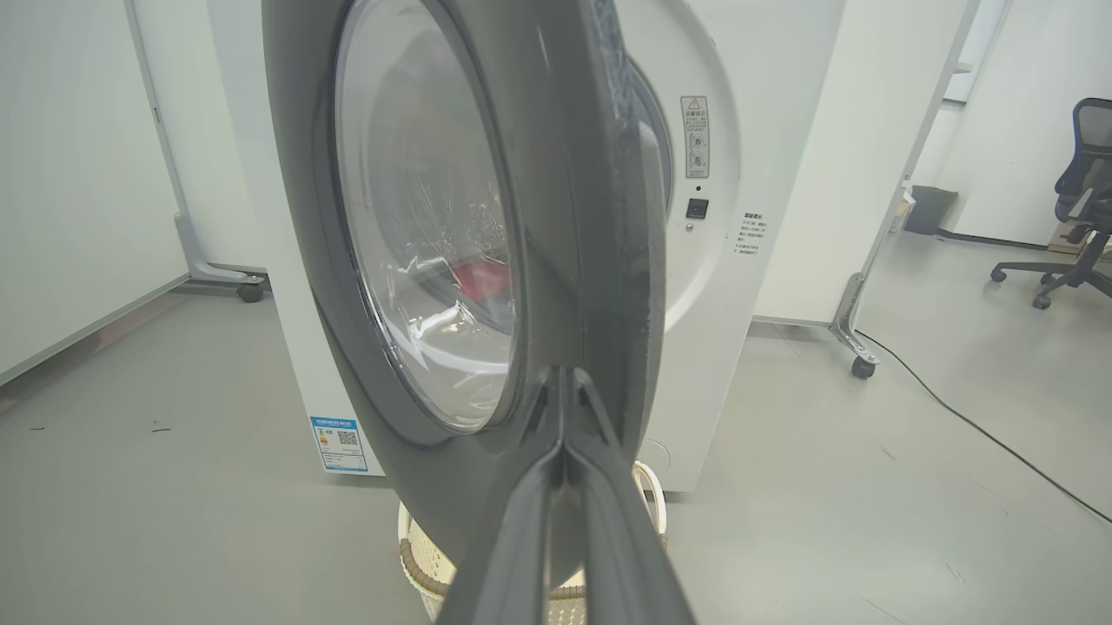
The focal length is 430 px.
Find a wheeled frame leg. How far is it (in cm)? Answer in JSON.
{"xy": [866, 361], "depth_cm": 106.4}
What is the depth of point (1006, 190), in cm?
256.0
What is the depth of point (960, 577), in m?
0.58
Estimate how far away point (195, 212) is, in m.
1.06
